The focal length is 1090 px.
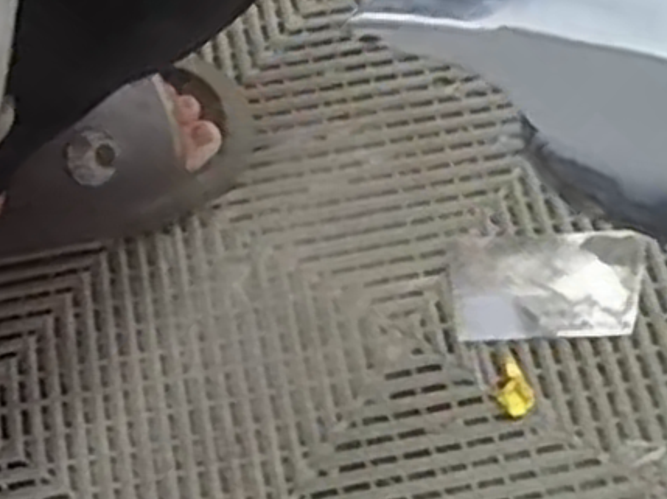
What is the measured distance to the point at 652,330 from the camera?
0.69m

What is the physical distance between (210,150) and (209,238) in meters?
0.06

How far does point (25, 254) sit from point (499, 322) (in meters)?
0.31

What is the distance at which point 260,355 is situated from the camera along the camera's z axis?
0.69 meters

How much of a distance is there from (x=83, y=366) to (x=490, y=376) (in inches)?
10.05

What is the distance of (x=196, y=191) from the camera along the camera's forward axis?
0.71 m

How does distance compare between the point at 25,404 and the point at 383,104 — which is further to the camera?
the point at 383,104

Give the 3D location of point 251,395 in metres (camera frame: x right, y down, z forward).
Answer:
(-0.052, 0.091, 0.679)

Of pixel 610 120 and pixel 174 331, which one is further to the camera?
pixel 174 331

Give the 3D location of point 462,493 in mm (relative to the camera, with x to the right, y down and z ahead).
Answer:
(77, 146, 651)

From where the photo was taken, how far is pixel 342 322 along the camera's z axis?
69.5 cm

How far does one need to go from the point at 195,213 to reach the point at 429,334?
0.574 feet

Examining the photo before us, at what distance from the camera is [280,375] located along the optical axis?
0.68 meters

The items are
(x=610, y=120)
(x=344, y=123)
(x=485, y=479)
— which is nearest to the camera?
(x=610, y=120)

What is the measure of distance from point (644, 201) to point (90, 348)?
21.70 inches

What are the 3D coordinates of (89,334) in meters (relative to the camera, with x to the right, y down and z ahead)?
(-0.156, 0.054, 0.691)

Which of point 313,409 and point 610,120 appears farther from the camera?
point 313,409

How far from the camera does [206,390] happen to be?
68.0cm

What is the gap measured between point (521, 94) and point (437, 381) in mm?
519

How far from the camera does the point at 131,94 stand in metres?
0.68

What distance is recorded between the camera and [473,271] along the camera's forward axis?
2.300 feet

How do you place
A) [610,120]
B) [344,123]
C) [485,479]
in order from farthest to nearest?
[344,123] → [485,479] → [610,120]

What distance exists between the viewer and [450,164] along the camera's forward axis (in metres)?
0.73
